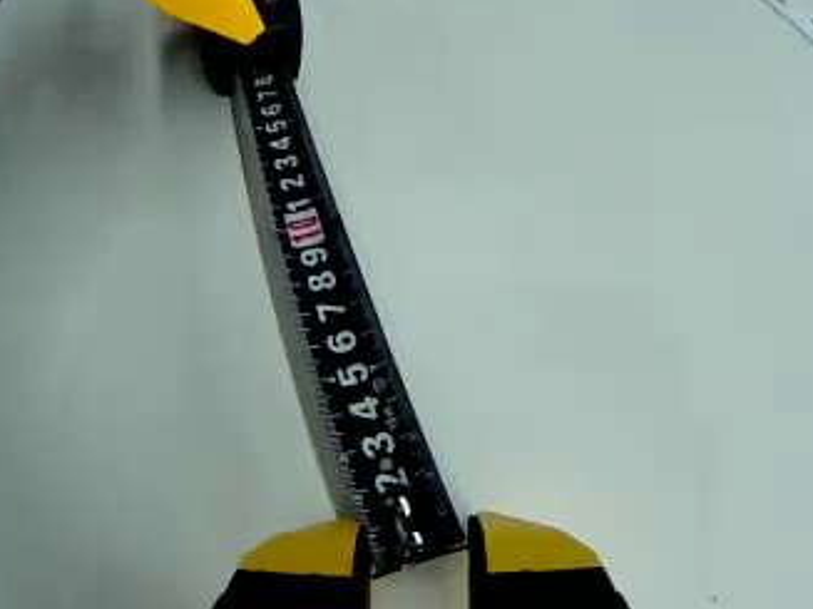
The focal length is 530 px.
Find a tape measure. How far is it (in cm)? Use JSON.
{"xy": [356, 403], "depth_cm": 12.7}
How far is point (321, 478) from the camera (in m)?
0.129
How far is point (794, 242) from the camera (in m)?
0.183
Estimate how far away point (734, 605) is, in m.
0.112
